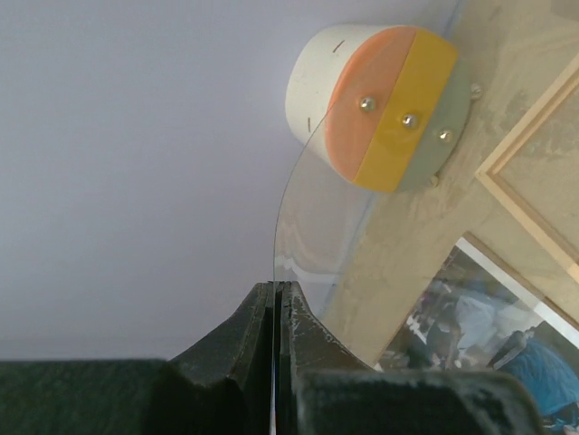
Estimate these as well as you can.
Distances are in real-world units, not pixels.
How much distance lies between the spot at (158, 155) and the spot at (555, 287), point to point?
Roughly 584 mm.
For this image, determine the depth of the spot at (158, 155).
Roughly 613 mm.
How far is the spot at (562, 279) from the spot at (126, 187)?
Roughly 624 mm.
Would you say the spot at (126, 187) sits under 1000 mm away from the camera?
Yes.
Check whether the distance from the camera to the spot at (562, 279) is below 200 mm.
No.
